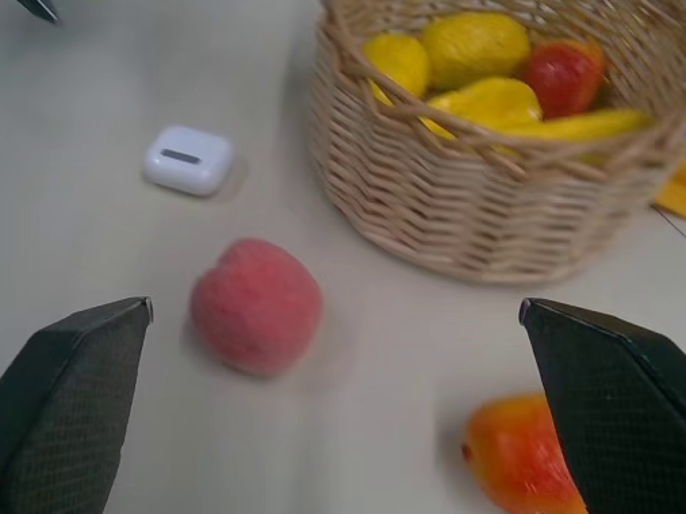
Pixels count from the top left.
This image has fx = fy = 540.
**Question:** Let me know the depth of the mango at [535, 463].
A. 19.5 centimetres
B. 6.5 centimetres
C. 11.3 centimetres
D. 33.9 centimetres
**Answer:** A

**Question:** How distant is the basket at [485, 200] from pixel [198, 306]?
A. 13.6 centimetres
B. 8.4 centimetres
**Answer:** A

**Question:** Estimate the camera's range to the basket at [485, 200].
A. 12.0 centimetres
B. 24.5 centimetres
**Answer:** B

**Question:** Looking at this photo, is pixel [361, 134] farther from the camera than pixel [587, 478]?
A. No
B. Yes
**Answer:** B

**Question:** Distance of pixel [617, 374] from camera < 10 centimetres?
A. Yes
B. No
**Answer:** A

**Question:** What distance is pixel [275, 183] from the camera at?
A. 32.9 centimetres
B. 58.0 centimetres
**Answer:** A

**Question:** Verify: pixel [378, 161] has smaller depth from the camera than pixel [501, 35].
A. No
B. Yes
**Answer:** B

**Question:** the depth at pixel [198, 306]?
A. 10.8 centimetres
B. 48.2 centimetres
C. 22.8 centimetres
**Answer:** C

